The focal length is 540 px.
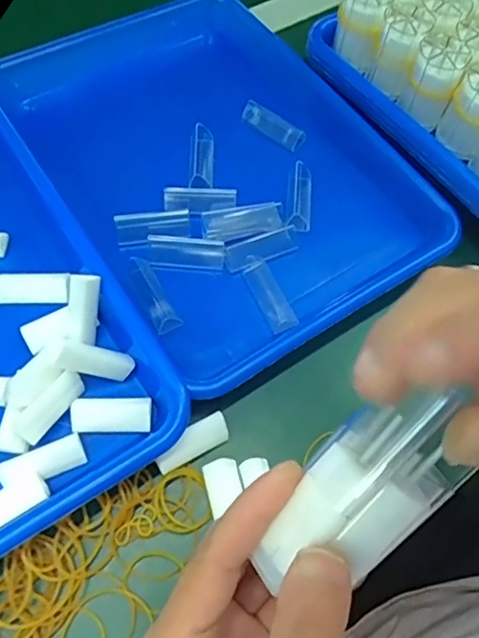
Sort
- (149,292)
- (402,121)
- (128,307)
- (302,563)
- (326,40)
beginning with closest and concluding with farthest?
(302,563), (128,307), (149,292), (402,121), (326,40)

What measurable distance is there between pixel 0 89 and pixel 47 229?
0.460 feet

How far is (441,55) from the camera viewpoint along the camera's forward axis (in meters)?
0.393

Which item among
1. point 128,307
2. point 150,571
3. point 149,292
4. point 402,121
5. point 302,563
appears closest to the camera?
point 302,563

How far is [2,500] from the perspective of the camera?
28.8cm

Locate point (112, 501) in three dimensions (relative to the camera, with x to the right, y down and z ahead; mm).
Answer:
(-72, 104, 305)

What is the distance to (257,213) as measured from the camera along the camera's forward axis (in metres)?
0.393

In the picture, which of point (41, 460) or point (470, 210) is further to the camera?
point (470, 210)

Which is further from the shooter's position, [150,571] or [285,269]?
[285,269]

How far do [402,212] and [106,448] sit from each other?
10.73 inches

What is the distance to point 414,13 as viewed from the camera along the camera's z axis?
41.4cm

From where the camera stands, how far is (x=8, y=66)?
1.402ft

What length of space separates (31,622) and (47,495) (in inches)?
2.42

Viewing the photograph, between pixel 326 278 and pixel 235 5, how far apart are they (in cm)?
27.6

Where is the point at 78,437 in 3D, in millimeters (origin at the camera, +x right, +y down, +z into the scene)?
(-94, 69, 314)

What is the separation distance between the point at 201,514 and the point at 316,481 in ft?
0.499

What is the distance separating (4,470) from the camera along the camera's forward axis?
0.296 metres

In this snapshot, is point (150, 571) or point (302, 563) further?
point (150, 571)

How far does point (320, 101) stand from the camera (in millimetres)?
442

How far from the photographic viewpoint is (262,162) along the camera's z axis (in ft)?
1.404

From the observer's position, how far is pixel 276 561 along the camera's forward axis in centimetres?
18.2

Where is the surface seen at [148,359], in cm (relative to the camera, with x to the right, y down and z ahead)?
(-5.5, 2.4, 32.2)

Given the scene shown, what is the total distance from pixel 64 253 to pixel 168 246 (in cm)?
7.2
